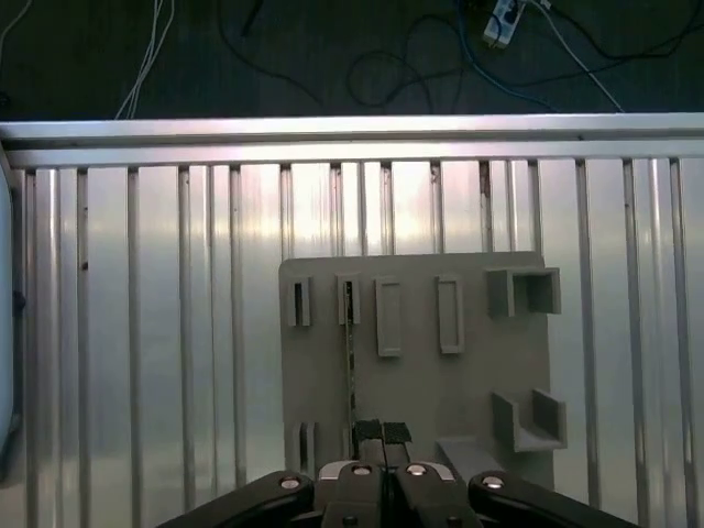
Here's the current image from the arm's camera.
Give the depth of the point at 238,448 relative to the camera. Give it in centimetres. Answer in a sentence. The camera's distance to the point at 238,448 comes out to 33.6 centimetres.
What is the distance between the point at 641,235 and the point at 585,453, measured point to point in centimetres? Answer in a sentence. The direct distance between the point at 641,235 and the point at 585,453 works out to 18.1 centimetres.
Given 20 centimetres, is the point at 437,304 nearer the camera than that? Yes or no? no
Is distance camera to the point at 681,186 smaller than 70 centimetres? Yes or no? yes
